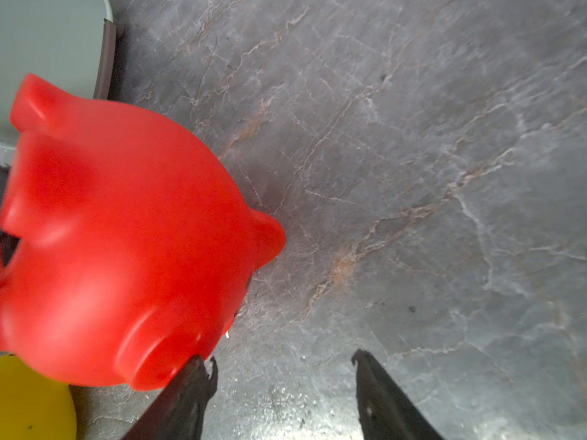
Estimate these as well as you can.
Compared with the red pig @ x=119, y=249, is point x=269, y=133 closer to the camera? Answer in JSON. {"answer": false}
How far from the camera would you say point x=220, y=104 is in millimeters? Answer in JSON. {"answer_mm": 176}
Estimate depth: point x=355, y=402. I need it in millimeters. Answer in JSON. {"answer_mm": 132}
Give me the range from the camera to point x=350, y=236. I need it in millimeters. Answer in JSON. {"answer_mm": 138}
distance from camera to point x=285, y=95 in millimeters? Answer in JSON. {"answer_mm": 157}
distance camera point x=168, y=91
I need it in millimeters. Answer in JSON. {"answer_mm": 196}
Could you estimate how far point x=563, y=376 is from the camera in millimeters? Answer in JSON. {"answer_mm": 105}
